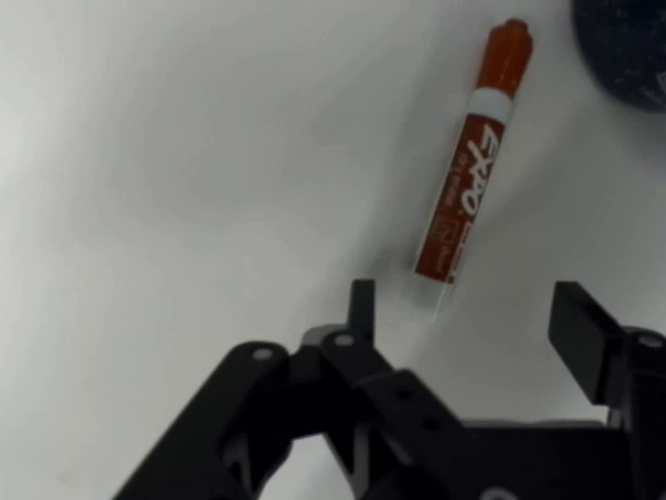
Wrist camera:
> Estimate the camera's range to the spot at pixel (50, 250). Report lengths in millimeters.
178
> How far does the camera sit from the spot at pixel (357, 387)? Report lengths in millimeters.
99
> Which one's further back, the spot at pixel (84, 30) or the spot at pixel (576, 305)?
spot at pixel (84, 30)
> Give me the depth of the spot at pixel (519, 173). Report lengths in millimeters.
211
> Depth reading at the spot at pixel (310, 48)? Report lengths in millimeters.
186
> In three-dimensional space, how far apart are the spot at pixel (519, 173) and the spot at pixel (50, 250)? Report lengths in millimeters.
179
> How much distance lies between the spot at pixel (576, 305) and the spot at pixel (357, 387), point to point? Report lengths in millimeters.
78
